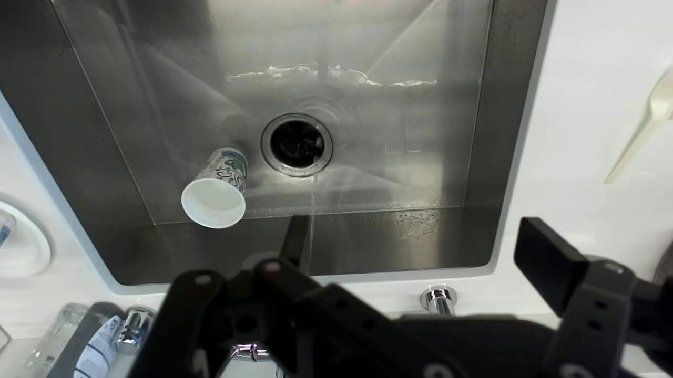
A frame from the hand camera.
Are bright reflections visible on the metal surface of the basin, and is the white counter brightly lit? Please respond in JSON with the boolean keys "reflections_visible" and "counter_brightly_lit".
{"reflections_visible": true, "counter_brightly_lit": true}
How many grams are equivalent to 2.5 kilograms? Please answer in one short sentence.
A mass of 2.5 kilograms is equivalent to 2,500 grams.
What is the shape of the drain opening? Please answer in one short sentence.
The drain opening is circular.
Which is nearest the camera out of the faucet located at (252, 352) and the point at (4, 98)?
the point at (4, 98)
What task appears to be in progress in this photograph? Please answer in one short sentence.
The gripper appears to be working at a sink, possibly to pick up or place the cup.
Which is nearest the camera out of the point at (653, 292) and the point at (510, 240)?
the point at (653, 292)
